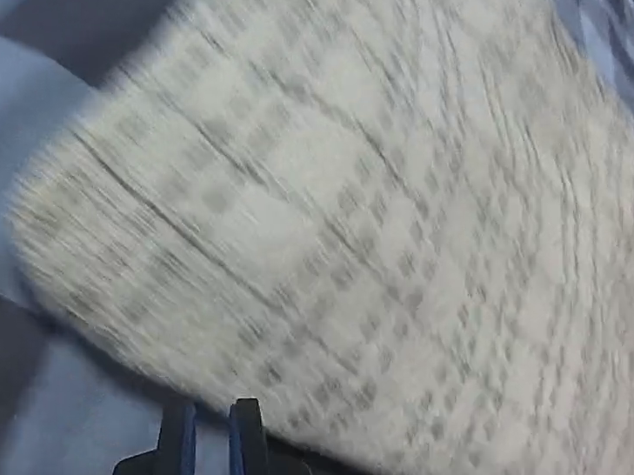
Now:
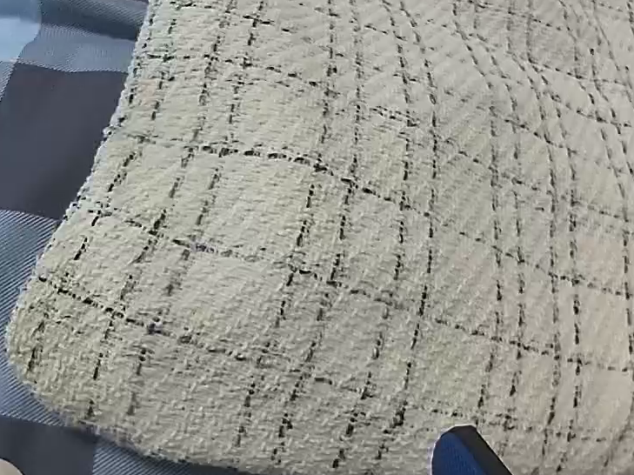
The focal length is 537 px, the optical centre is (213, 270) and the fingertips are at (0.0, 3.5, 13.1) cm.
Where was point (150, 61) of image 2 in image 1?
out of view
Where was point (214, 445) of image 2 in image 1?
[198, 373]
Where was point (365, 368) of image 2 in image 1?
[357, 344]
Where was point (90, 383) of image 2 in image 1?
[103, 275]
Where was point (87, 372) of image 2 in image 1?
[105, 263]
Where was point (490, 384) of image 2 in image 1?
[436, 393]
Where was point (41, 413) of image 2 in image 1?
[14, 287]
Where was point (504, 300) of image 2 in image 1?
[465, 326]
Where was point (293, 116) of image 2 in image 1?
[365, 90]
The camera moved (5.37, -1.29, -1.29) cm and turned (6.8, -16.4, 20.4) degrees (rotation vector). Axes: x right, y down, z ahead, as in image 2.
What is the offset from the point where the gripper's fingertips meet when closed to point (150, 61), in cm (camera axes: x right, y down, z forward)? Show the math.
In image 1: out of view, so can't triangulate
Depth ~ 20.4 cm
Right of the camera ~ -2.5 cm
Down from the camera ~ -8.4 cm
Offset = (right, down, depth) - fingertips = (-2.5, -8.4, 20.4) - (0.0, 3.5, 13.1) = (-2.5, -11.9, 7.3) cm
Between the fingers? no
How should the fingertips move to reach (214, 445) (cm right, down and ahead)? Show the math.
In image 1: (198, 373)
Lens distortion: small
Without the rotation = (198, 373) rotated by (-6.8, 16.4, -20.4) degrees = (406, 416)
Parallax in x = 406 - 214 = 192 px
Pixels from centre = 406 - 213 = 193 px
Depth = (focal length * move right - pixels from centre * move ahead) / parallax = (537 * 5.37 - 193 * (-1.29)) / 192 = (2883.69 - (-248.97)) / 192 = 3132.66 / 192 = 16.3 cm
Right of the camera ~ 0.0 cm
Down from the camera ~ 5.5 cm
Offset = (right, down, depth) - fingertips = (0.0, 5.5, 16.3) - (0.0, 3.5, 13.1) = (0.0, 2.0, 3.2) cm
Between the fingers? no
